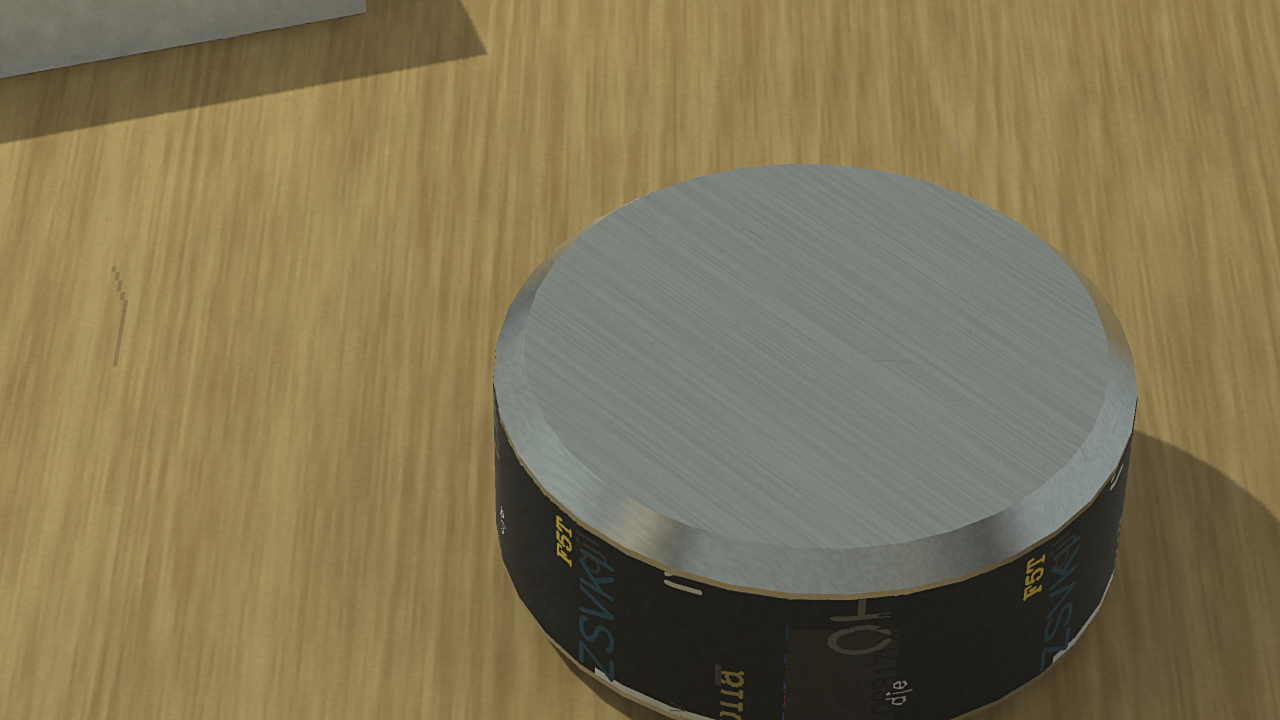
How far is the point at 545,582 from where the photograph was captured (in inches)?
19.30

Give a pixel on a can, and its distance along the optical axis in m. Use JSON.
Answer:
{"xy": [811, 448], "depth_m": 0.480}

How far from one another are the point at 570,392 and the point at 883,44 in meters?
0.137

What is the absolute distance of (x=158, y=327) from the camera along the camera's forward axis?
1.804 feet

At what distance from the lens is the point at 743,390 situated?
19.21 inches

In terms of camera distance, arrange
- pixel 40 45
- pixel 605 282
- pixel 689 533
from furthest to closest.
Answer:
1. pixel 40 45
2. pixel 605 282
3. pixel 689 533

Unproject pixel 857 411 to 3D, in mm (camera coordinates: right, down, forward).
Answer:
(28, 7, 485)

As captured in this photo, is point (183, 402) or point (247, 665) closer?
point (247, 665)

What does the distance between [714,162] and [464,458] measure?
7.7 centimetres

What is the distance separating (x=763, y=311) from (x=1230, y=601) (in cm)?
7.5

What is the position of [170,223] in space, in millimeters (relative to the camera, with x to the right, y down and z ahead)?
(-71, -21, 568)

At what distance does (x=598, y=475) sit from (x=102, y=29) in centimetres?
15.7

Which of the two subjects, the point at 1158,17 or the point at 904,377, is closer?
the point at 904,377

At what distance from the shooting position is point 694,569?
46.8cm

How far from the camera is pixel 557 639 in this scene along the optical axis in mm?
494

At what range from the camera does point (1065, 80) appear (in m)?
0.597

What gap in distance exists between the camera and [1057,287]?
504 millimetres

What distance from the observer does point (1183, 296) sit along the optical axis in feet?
1.828
